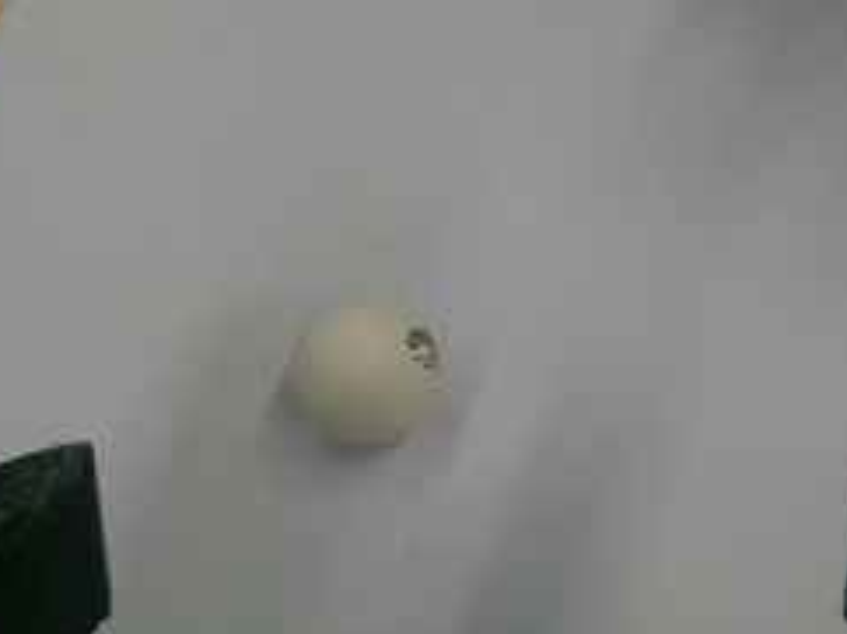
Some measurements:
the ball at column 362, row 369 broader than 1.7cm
yes
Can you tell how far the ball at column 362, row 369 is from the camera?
Around 0.195m.
